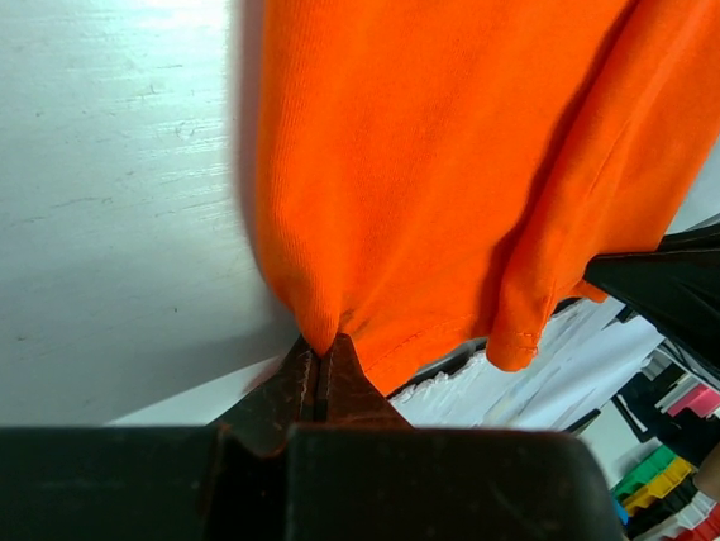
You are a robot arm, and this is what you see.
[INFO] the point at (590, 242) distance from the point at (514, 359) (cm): 6.1
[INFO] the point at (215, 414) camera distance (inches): 5.9
